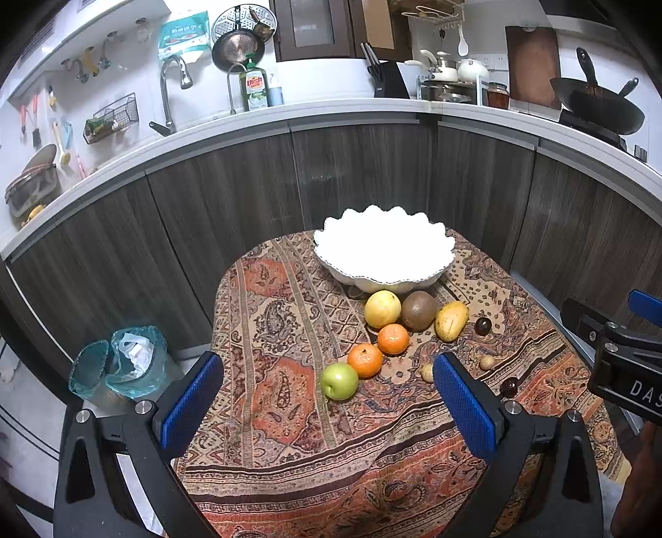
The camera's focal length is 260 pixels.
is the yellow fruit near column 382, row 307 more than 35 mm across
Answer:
yes
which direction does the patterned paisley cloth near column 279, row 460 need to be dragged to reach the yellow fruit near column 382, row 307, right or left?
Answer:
right
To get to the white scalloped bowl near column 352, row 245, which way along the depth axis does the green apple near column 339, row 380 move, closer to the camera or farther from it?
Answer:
farther
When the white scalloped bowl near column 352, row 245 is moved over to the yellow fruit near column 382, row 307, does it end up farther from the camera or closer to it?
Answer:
closer
